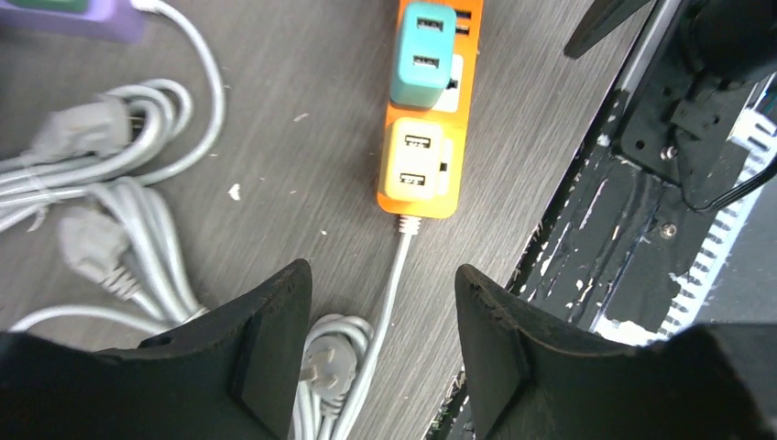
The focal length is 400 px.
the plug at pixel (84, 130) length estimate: 5 cm
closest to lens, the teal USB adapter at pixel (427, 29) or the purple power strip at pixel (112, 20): The teal USB adapter
